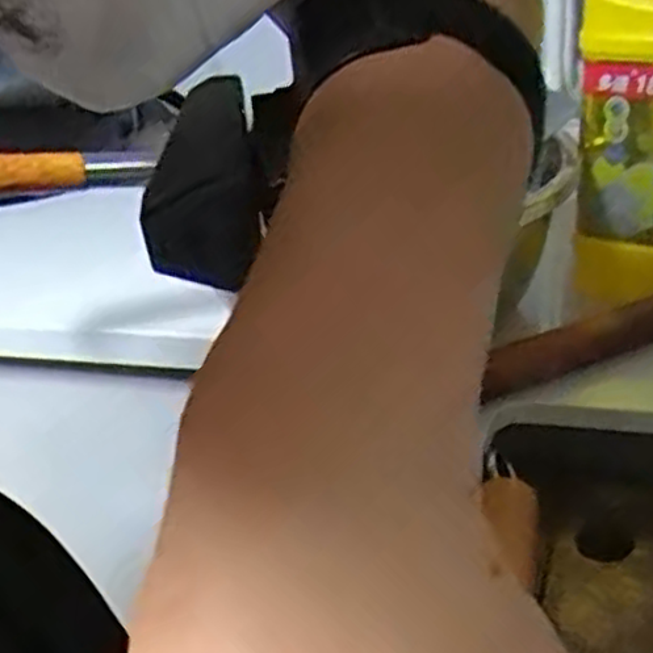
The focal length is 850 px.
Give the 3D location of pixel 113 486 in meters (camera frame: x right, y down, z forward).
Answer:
(-0.156, 0.122, 0.635)

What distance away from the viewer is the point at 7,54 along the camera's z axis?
0.238 m

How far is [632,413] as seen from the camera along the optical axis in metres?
0.456

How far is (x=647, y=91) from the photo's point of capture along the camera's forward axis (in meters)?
0.482

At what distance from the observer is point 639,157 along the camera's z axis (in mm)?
501

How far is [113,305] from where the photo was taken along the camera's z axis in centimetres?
60.7

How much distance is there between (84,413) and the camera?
0.645 metres

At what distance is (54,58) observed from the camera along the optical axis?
0.238 meters

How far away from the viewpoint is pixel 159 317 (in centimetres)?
59.1

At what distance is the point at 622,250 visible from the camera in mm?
527
